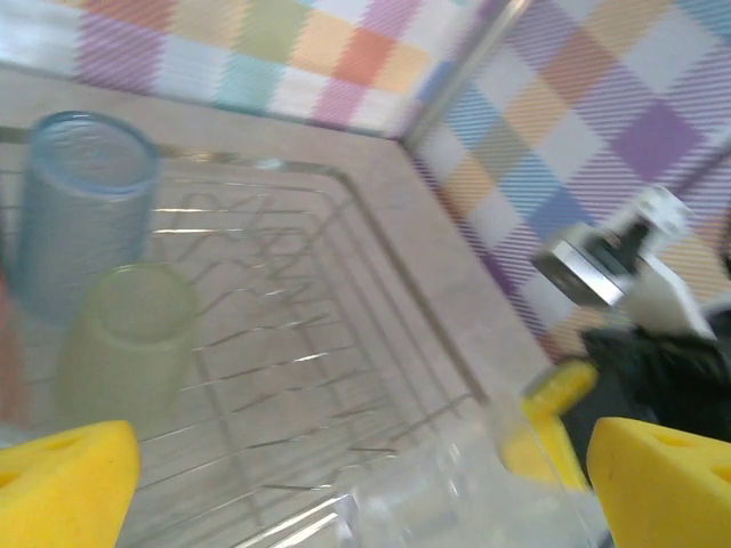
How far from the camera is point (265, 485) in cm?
35.5

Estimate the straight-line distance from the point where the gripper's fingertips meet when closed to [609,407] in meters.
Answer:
0.158

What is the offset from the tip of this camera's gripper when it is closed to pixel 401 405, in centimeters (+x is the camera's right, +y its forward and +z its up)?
(4.5, 38.9, -10.5)

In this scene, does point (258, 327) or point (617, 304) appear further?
point (258, 327)

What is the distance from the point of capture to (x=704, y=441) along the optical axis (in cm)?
7.8

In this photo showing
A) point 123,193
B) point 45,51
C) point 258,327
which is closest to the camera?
point 123,193

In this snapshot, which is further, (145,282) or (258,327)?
(258,327)

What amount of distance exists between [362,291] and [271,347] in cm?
16.0

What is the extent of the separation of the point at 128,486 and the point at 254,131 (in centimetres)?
62.8

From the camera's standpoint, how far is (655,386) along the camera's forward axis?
8.05 inches

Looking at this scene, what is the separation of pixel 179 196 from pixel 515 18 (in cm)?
65.0

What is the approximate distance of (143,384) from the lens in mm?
252

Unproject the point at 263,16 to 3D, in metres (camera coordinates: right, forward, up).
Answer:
(-0.126, 0.585, 0.341)

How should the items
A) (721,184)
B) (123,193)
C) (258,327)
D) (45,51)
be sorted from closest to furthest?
(123,193) < (258,327) < (45,51) < (721,184)

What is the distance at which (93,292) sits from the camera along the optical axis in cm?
23.4

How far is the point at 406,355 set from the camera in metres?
0.533

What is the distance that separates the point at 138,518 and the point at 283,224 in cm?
35.3

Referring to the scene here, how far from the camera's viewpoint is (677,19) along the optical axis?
0.617 meters

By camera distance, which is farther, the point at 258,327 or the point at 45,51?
the point at 45,51

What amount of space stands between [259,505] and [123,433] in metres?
0.297

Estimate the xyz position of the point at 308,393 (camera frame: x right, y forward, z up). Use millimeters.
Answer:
(-48, 430, -113)

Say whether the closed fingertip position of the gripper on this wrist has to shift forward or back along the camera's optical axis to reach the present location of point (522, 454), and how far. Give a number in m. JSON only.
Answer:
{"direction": "forward", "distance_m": 0.123}

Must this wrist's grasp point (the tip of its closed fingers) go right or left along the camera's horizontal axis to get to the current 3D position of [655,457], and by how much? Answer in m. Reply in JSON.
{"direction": "right", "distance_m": 0.049}

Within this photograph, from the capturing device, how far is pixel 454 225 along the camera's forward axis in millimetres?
811

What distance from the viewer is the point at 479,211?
33.96 inches

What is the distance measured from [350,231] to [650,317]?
0.435 metres

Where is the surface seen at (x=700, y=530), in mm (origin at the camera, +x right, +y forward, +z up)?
(50, 66, -38)
